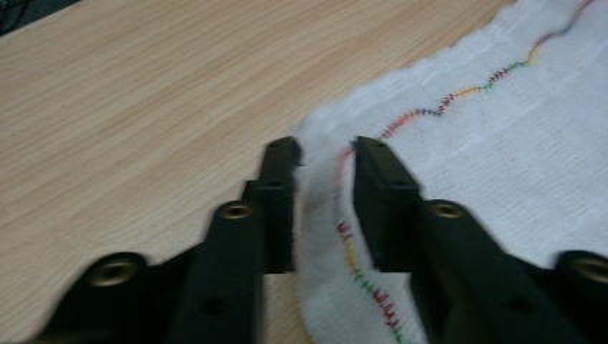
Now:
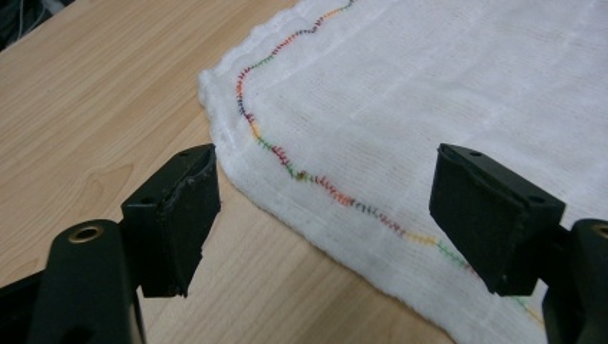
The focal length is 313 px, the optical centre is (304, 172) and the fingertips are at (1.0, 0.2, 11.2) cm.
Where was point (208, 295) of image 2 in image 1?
out of view
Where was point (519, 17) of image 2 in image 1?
out of view
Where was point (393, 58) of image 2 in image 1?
[551, 185]
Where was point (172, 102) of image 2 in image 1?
[230, 169]
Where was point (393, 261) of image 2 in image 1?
out of view
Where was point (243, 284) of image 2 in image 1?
out of view
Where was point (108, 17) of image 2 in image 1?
[158, 18]
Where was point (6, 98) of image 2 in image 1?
[3, 102]
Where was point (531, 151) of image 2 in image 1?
out of view
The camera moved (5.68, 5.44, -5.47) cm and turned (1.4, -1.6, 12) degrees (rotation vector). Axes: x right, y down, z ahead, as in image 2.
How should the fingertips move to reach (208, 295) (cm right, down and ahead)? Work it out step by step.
In image 1: out of view, so can't triangulate
Depth ≈ 14.1 cm
Right of the camera = (x - centre x) · depth / focal length = (208 - 304) · 14.1 / 313 = -4.3 cm
Down from the camera = (y - centre y) · depth / focal length = (295 - 172) · 14.1 / 313 = 5.5 cm
From the fingertips = (right, down, depth) - fingertips = (-4.3, 5.5, 14.1) - (1.0, 0.2, 11.2) = (-5.3, 5.3, 2.9) cm
Between the fingers? no
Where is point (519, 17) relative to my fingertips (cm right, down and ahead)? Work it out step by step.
In image 1: out of view, so can't triangulate
Depth ≈ 18.3 cm
Right of the camera ≈ 12.8 cm
Down from the camera ≈ -9.2 cm
From the fingertips = (right, down, depth) - fingertips = (12.8, -9.2, 18.3) - (1.0, 0.2, 11.2) = (11.8, -9.4, 7.1) cm
Between the fingers? no
